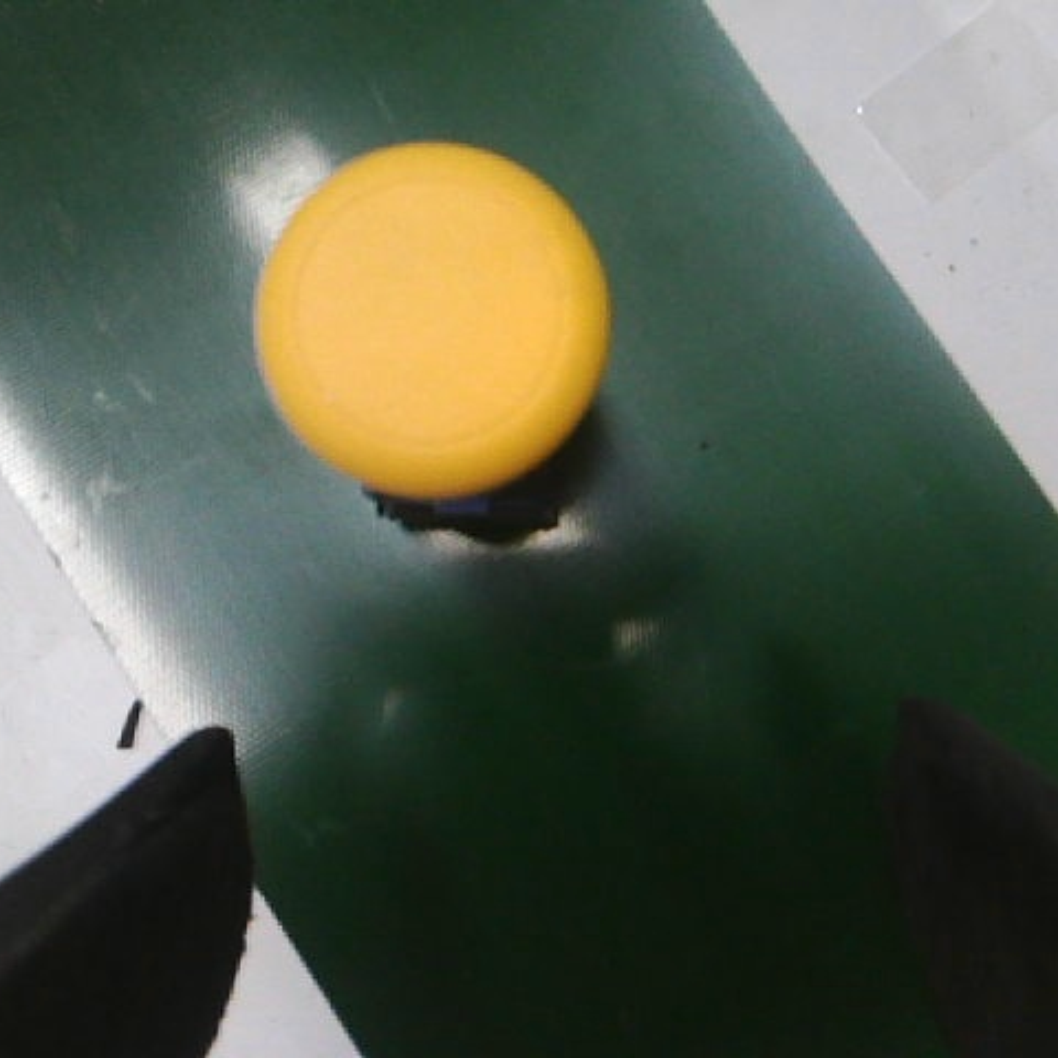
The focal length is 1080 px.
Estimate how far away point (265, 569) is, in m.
0.182
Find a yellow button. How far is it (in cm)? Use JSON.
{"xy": [435, 298], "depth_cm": 10.8}
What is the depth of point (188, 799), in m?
0.097
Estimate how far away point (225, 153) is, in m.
0.185
